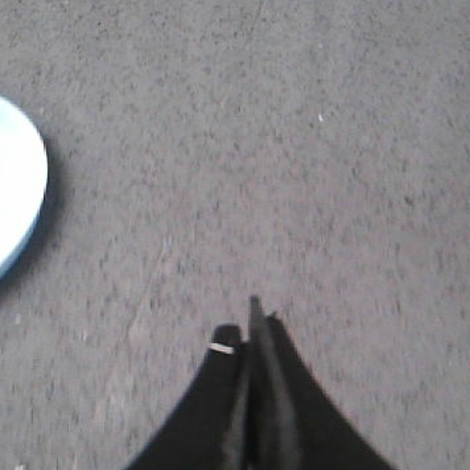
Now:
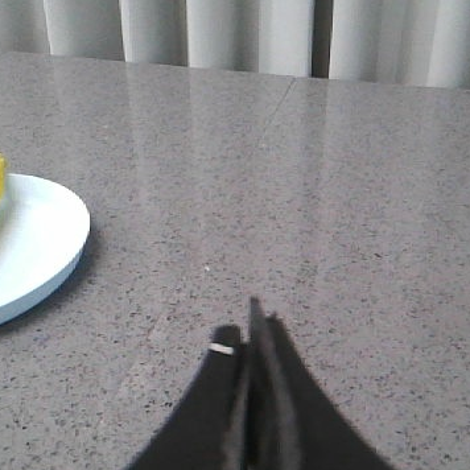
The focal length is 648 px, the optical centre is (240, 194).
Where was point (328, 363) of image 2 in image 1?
[344, 376]
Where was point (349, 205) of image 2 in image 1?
[374, 116]
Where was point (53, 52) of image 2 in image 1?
out of view
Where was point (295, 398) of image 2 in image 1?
on the gripper
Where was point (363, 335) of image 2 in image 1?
[388, 332]
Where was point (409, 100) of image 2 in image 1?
out of view
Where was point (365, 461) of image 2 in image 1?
on the gripper
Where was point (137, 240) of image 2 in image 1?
[112, 177]
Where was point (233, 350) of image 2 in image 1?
on the gripper
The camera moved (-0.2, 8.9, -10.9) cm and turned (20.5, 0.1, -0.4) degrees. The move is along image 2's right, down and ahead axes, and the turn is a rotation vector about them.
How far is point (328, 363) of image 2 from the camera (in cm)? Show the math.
Match in image 1: (344, 376)
Lens distortion: small
With the camera's turn undone = (344, 376) rotated by (-20.5, -0.1, 0.4) degrees = (360, 669)
Parallax in y = 669 − 363 = 306 px
Pixels from centre = 669 − 194 = 475 px
Depth = (focal length × move down − pixels from centre × move ahead) / parallax = (648 × 8.9 − 475 × (-10.9)) / 306 = (5767.2 − (-5177.5)) / 306 = 10944.7 / 306 = 35.8 cm
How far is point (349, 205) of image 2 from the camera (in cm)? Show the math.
Match in image 1: (374, 116)
Lens distortion: small
With the camera's turn undone = (374, 116) rotated by (-20.5, -0.1, 0.4) degrees = (375, 352)
Parallax in y = 352 − 205 = 147 px
Pixels from centre = 352 − 194 = 158 px
Depth = (focal length × move down − pixels from centre × move ahead) / parallax = (648 × 8.9 − 158 × (-10.9)) / 147 = (5767.2 − (-1722.2)) / 147 = 7489.4 / 147 = 50.9 cm
